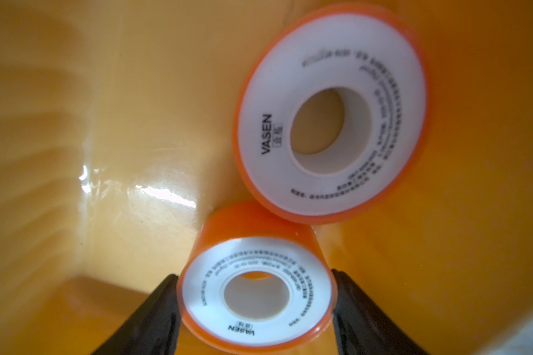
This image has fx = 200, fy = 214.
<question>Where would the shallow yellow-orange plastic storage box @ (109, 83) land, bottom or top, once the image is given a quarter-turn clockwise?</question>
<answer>Top</answer>
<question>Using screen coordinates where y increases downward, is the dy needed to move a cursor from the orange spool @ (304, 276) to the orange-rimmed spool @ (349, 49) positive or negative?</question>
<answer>Negative</answer>
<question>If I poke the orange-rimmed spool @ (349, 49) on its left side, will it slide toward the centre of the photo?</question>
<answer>No</answer>
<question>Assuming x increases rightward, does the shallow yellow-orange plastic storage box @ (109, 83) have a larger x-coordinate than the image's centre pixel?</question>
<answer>No</answer>
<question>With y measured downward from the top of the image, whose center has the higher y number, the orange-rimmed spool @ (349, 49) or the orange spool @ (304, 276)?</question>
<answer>The orange spool</answer>
